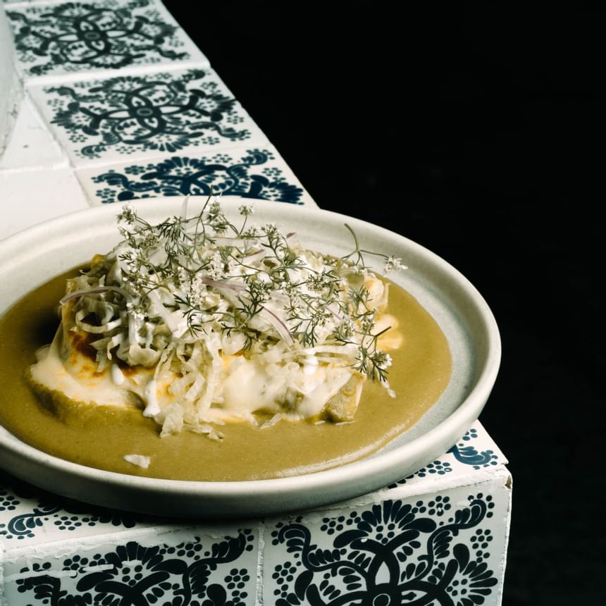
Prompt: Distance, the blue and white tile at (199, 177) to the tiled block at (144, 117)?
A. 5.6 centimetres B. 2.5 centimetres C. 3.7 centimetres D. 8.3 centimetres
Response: D. 8.3 centimetres

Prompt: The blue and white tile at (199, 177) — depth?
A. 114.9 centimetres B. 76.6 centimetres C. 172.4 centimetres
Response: B. 76.6 centimetres

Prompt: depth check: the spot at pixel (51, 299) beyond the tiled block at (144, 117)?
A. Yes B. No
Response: B. No

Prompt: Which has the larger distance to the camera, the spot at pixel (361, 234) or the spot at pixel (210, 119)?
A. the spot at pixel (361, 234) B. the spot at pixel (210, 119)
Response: B. the spot at pixel (210, 119)

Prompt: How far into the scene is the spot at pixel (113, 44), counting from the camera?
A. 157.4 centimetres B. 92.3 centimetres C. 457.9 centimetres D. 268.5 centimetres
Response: B. 92.3 centimetres

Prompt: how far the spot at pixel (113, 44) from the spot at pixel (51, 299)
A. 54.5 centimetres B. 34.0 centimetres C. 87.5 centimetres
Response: B. 34.0 centimetres

